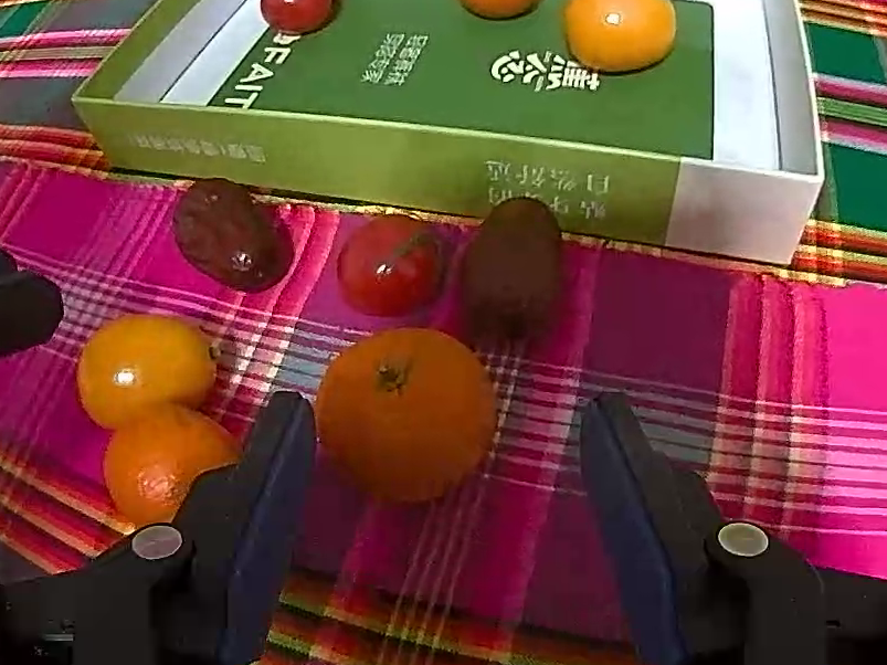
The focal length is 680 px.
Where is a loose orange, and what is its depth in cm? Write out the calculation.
Location: (409, 412)
Edge pixels: (334, 461), (484, 363)
Span in the image = sqrt((484 - 334)^2 + (461 - 363)^2) = 179 px
True span: about 3.9 cm
Distance = focal length * true span / span in the image = 680 * 3.9 / 179 = 14.8 cm
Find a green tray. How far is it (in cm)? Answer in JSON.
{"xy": [447, 161], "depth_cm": 18.6}
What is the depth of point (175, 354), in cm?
16.2
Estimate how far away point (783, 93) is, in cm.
20.6
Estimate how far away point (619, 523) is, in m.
0.092
